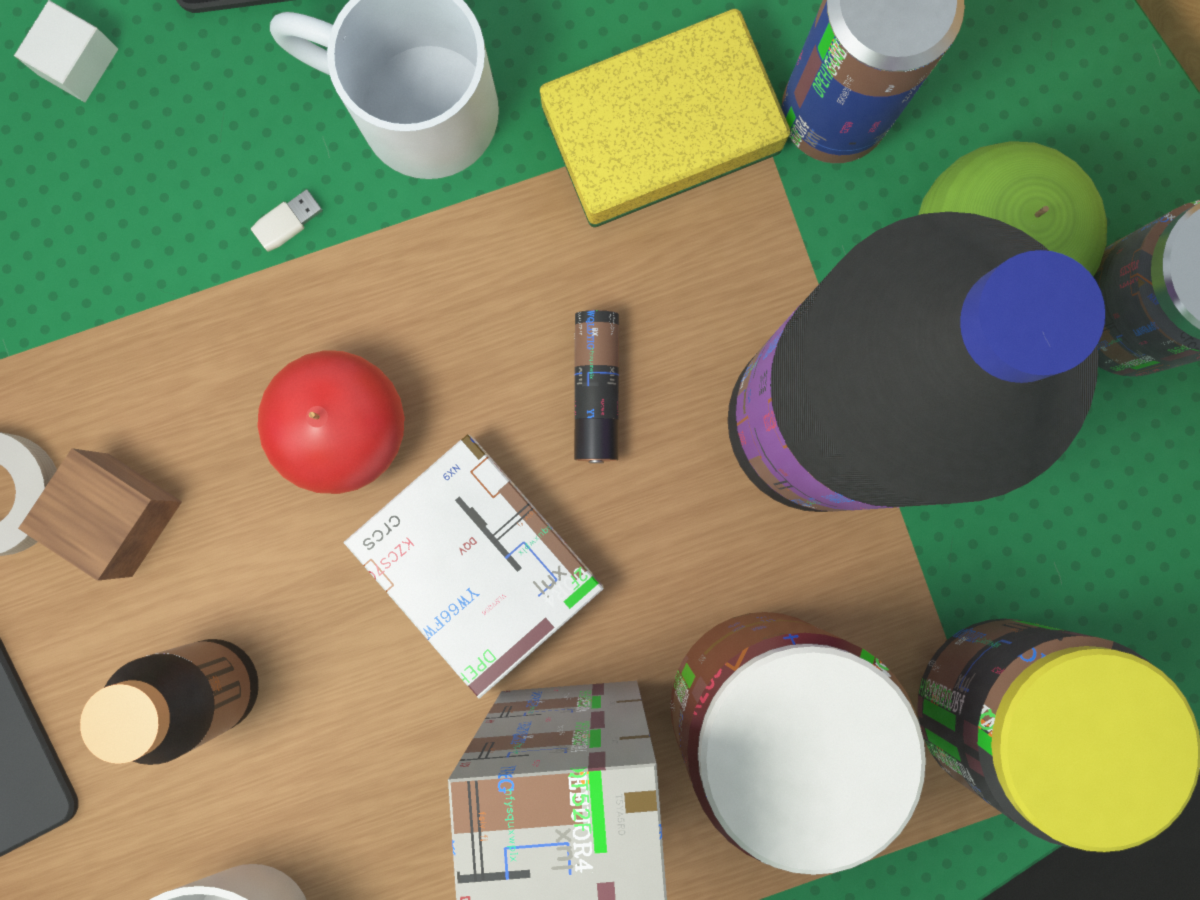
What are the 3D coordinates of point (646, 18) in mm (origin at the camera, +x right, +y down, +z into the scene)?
(23, -212, 626)

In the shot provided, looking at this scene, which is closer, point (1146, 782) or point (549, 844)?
point (549, 844)

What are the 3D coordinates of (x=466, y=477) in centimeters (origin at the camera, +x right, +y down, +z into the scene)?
(-6.1, 1.3, 58.3)

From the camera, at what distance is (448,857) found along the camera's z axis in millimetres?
601

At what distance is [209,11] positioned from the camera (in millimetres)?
625

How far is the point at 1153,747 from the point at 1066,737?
0.03m

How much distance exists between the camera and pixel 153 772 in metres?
0.60

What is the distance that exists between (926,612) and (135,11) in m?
0.48

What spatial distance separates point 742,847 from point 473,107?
1.078ft

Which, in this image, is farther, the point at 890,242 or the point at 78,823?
the point at 78,823

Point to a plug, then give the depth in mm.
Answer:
(286,220), 613 mm

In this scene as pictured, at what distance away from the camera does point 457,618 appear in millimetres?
580

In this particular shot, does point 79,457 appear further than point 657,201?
No

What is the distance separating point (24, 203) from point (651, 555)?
0.35 metres

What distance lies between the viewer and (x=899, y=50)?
1.601 feet

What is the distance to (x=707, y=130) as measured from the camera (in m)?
0.59

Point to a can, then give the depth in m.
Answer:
(863,71), 0.499 m

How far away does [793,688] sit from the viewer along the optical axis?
464 millimetres

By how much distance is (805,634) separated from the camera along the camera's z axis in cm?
48.4
